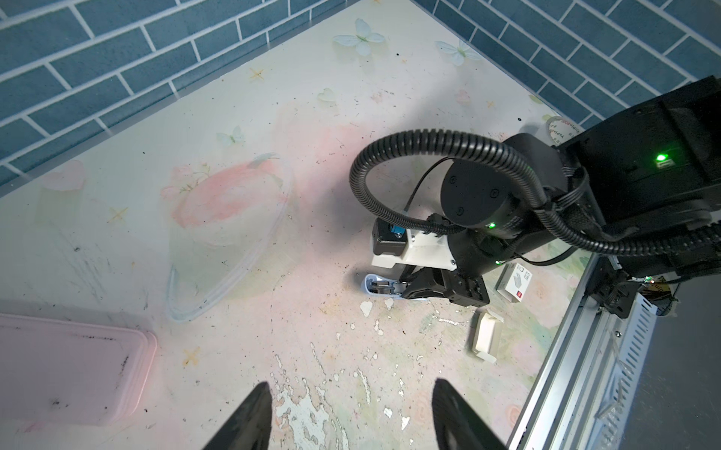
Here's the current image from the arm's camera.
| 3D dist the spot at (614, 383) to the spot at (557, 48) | 25.0 in |
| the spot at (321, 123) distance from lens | 18.4 in |
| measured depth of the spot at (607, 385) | 15.1 in |
